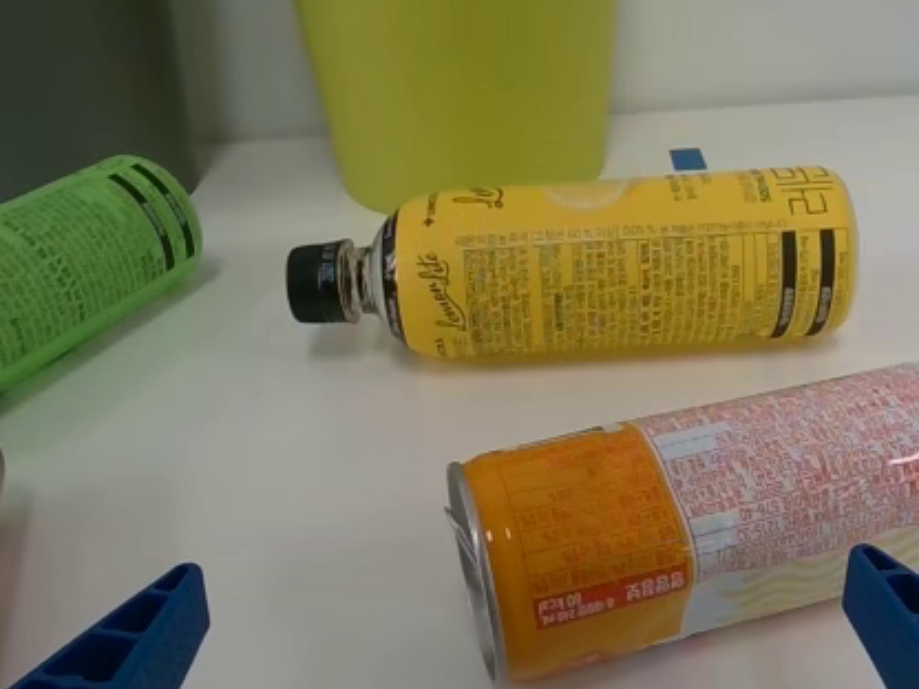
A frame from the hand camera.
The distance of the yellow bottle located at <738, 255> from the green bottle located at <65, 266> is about 26 cm.
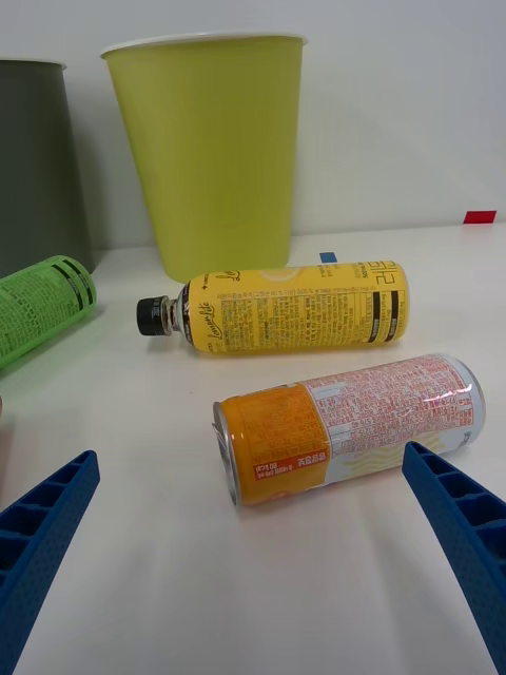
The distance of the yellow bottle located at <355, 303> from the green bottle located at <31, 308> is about 26 cm.
